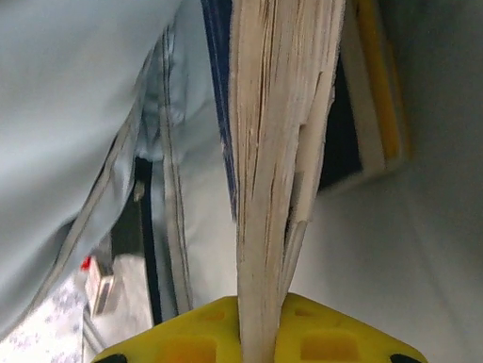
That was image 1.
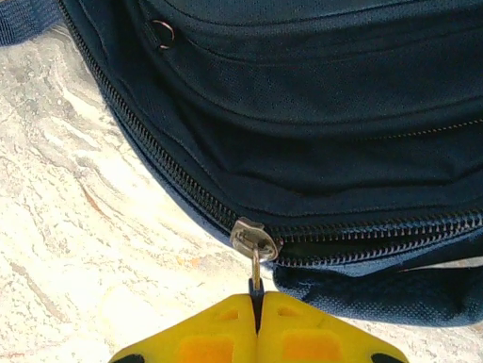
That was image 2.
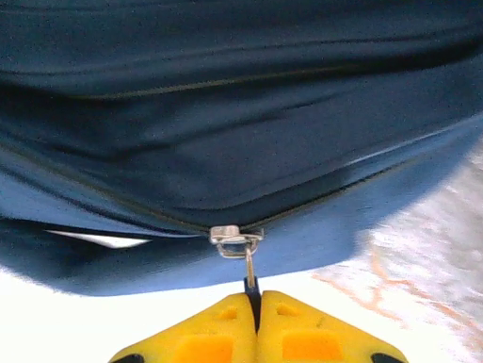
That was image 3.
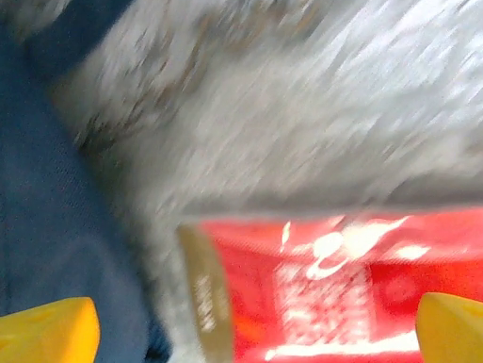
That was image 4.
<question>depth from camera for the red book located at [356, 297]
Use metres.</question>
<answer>0.140</answer>
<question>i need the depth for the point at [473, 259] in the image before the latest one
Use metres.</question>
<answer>0.160</answer>
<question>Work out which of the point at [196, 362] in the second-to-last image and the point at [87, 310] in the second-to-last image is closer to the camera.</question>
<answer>point at [196, 362] in the second-to-last image</answer>
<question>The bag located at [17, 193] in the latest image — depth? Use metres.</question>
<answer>0.134</answer>
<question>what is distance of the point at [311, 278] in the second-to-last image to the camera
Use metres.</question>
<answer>0.169</answer>
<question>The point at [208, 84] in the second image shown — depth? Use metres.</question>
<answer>0.151</answer>
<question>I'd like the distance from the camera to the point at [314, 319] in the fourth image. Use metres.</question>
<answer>0.148</answer>
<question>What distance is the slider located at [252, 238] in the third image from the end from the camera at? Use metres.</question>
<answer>0.118</answer>
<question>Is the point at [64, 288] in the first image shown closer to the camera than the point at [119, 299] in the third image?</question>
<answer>no</answer>
